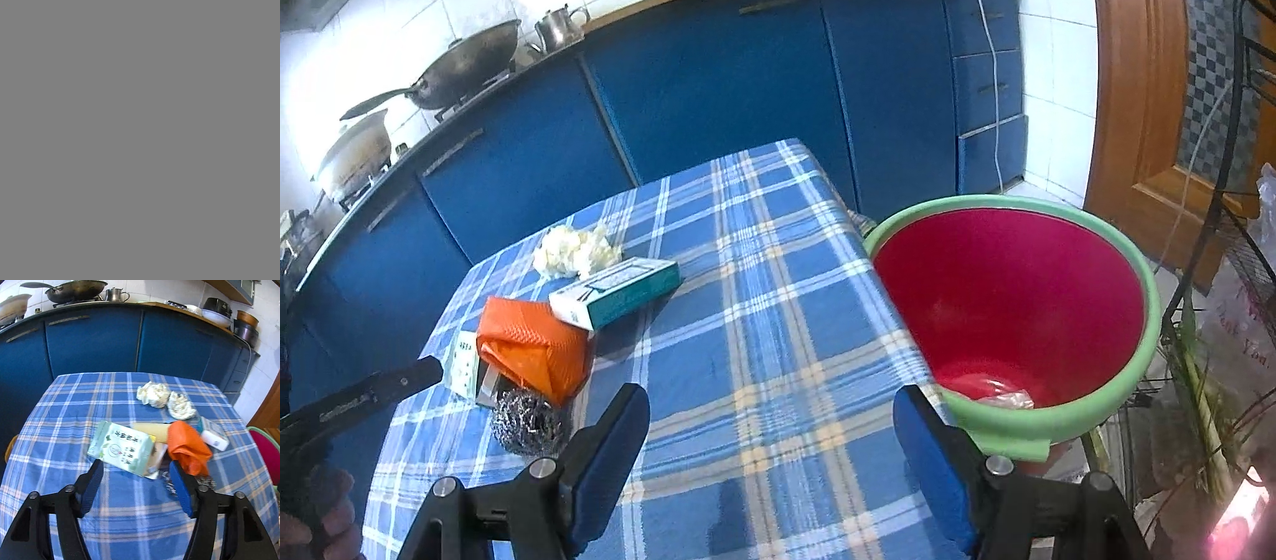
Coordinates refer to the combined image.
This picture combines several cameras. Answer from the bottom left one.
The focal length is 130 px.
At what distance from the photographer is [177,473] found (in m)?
0.093

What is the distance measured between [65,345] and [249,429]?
0.728 meters

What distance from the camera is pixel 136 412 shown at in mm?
277

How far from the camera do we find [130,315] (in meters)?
0.403

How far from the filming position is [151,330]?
0.476 meters

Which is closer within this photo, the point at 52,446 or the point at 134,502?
the point at 134,502

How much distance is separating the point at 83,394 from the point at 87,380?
0.229 ft

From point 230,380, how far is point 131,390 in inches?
41.98

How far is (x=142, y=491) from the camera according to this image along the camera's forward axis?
165mm

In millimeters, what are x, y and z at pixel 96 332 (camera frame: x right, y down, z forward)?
(-164, -337, 410)

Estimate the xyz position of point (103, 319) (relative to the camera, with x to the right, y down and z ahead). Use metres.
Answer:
(-0.134, -0.380, 0.380)

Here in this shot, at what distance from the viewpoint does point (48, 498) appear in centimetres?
6.1

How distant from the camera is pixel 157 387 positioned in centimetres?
27.1

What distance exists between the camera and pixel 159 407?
28.5cm

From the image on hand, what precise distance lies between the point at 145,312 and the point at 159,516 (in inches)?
24.45

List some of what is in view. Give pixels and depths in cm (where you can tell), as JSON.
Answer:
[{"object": "wok", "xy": [75, 289]}, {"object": "pale green printed box", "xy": [120, 446], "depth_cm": 17.5}, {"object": "steel wool scourer", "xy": [167, 484], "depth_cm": 16.3}, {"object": "orange plastic bag", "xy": [187, 445], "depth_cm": 15.4}, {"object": "plaid tablecloth", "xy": [58, 430], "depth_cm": 22.2}]

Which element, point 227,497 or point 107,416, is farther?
point 107,416
